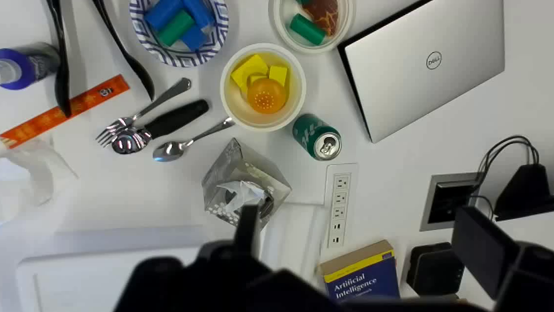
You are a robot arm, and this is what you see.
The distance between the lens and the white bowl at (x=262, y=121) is 67 cm.
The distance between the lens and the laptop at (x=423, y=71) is 73 cm.
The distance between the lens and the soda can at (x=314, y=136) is 64 cm.
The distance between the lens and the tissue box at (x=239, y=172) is 66 cm.
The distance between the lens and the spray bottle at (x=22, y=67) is 47 cm.
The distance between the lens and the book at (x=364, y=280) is 90 cm.
